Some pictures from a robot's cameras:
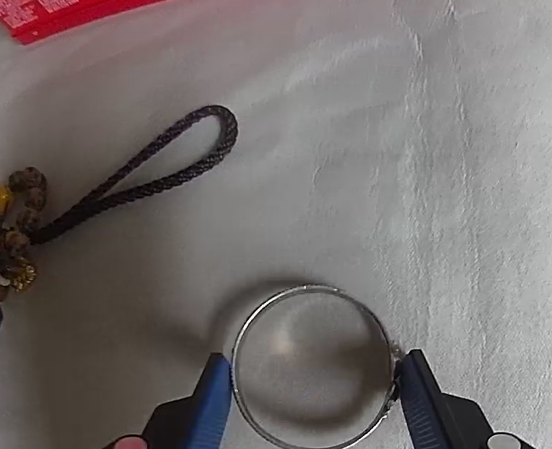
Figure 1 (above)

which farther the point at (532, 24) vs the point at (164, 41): the point at (164, 41)
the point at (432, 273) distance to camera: 5 inches
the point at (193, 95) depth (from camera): 7 inches
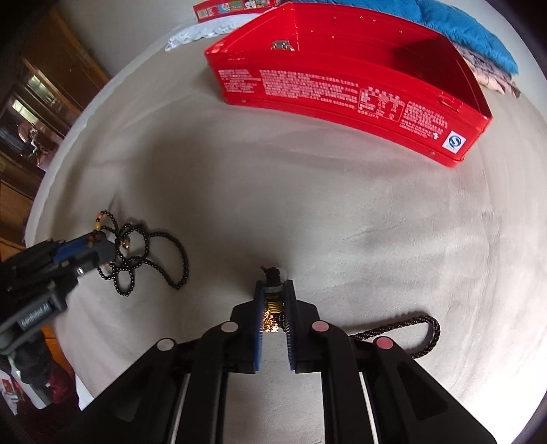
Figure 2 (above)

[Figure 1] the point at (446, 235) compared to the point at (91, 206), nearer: the point at (446, 235)
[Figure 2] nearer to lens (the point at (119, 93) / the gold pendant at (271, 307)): the gold pendant at (271, 307)
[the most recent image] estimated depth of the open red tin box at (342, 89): 5 inches
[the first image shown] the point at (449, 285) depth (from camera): 5 inches
